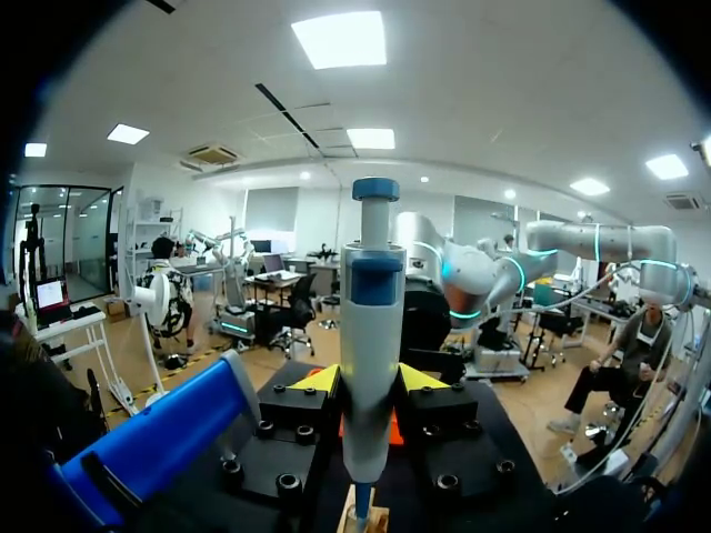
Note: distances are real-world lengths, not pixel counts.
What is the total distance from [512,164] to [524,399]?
316.3 cm

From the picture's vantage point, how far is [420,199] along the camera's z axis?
4933 millimetres

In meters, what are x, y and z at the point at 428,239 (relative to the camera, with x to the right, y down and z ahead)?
(0.101, -0.063, 0.371)

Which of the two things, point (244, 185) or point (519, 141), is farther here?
point (244, 185)

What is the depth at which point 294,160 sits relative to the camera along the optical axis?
3.58m

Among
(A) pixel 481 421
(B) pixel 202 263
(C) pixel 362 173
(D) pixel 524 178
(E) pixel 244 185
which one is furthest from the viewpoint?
(E) pixel 244 185

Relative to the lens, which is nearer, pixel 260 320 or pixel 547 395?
pixel 547 395

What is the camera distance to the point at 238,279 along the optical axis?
8.515 ft

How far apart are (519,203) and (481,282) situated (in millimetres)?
5507

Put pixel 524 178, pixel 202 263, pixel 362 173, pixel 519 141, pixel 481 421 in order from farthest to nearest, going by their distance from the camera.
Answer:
pixel 362 173 > pixel 524 178 > pixel 202 263 > pixel 519 141 > pixel 481 421

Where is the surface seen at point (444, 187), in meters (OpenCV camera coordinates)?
(1.608, -1.861, 4.391)

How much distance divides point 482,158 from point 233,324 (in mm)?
3999

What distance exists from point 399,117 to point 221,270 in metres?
2.85

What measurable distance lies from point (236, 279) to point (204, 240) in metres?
0.62

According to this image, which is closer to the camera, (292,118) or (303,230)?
(292,118)

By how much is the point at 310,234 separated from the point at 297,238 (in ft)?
1.14

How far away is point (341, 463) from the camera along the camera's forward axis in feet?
1.16

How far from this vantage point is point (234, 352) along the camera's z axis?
0.25m

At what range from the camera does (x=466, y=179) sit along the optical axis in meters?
3.65

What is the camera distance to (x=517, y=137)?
195.7 cm

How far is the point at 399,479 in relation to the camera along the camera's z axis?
31.9 cm

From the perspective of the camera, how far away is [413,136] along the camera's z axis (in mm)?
2575

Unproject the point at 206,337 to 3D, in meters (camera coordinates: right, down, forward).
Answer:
(-1.929, 0.712, 2.303)
